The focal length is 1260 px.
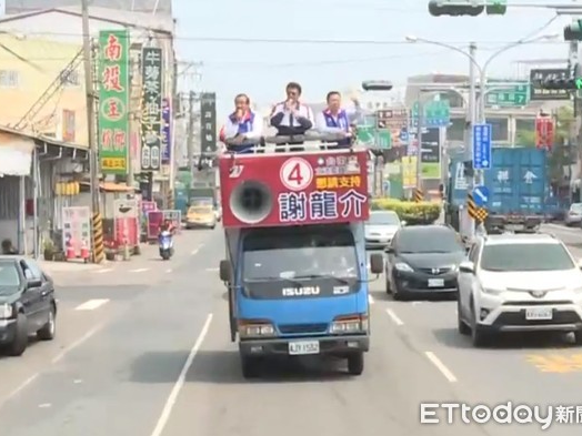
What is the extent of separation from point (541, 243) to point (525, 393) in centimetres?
565

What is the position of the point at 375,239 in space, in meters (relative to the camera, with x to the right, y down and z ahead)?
(3.13, 0.78, 46.60)

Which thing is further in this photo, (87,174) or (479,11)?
(87,174)

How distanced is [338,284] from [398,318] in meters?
8.47

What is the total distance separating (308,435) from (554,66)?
226ft

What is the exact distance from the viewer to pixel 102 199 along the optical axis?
5184 cm

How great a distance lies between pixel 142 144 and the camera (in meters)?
69.2

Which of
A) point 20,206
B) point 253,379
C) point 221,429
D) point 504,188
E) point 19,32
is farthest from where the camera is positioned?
point 19,32

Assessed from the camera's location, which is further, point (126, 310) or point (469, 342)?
point (126, 310)

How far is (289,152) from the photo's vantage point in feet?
49.2

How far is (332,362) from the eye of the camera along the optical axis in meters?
16.9

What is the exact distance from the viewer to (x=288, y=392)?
46.6 feet

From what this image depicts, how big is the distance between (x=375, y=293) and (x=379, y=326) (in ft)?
26.9

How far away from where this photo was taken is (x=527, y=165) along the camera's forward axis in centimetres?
5382

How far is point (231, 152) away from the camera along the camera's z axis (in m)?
15.2

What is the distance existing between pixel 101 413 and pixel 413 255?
15.3m

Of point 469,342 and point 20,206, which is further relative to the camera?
point 20,206

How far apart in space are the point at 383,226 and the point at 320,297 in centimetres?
3253

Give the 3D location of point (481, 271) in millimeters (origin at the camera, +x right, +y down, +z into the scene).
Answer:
(2761, 773, 18331)

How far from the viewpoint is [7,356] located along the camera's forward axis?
18.8m

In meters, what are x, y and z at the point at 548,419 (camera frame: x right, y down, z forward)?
(2.39, 1.88, 11.74)

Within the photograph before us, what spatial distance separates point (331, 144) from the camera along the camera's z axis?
15297mm

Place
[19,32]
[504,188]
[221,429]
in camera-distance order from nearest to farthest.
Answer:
1. [221,429]
2. [504,188]
3. [19,32]
